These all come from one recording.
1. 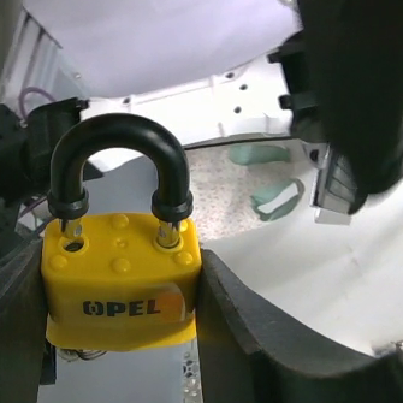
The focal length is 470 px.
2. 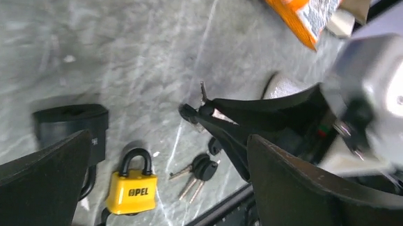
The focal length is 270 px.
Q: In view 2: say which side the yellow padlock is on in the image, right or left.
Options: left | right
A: left
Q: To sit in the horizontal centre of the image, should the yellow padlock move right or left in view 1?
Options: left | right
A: right
